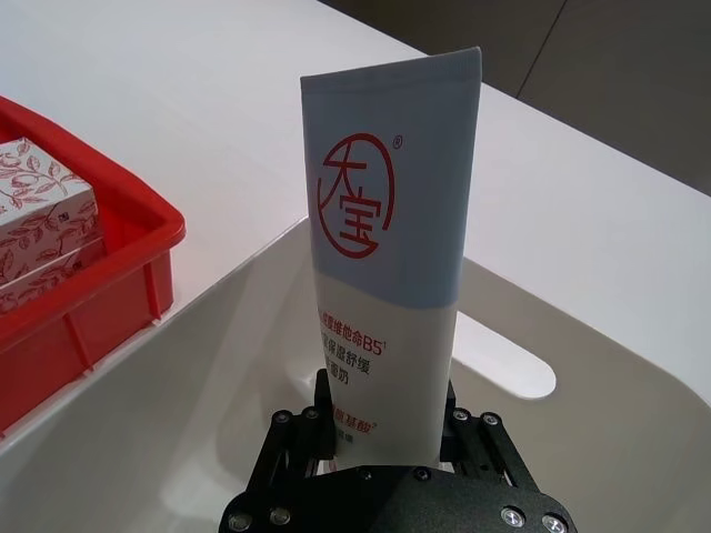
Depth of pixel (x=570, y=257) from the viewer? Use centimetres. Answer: 44.8 cm.
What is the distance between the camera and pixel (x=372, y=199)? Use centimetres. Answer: 10.3 cm.
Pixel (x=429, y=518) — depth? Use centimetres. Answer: 10.0 cm.
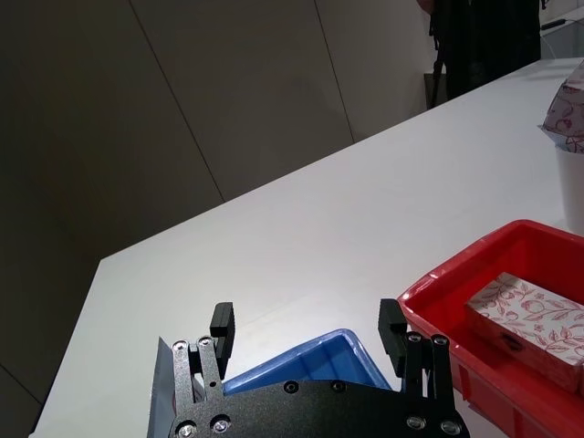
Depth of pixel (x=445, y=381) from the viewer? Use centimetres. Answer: 13.9 cm.
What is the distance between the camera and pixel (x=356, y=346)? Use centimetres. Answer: 32.8 cm.
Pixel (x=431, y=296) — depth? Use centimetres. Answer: 36.0 cm.
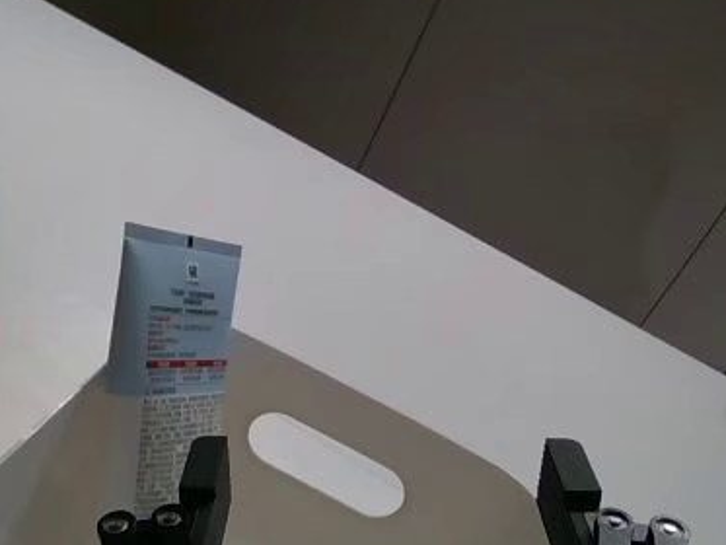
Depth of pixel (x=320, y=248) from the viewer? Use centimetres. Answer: 74.5 cm.
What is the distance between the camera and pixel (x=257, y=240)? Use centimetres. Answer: 70.9 cm.
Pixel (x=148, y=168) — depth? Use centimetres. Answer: 73.2 cm.
